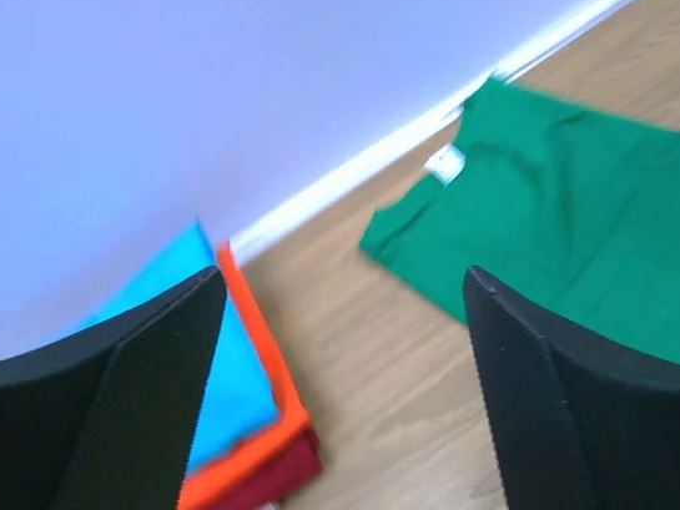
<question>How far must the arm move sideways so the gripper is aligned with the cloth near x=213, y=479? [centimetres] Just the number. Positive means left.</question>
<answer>10</answer>
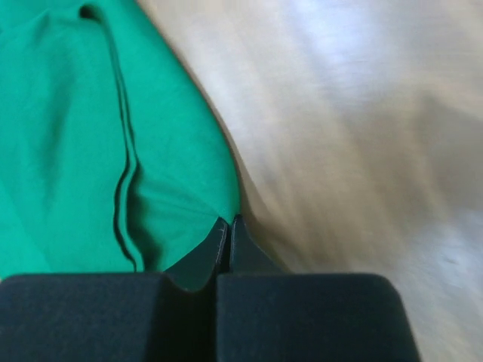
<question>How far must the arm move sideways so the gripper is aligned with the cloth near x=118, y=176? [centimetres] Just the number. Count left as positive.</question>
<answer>7</answer>
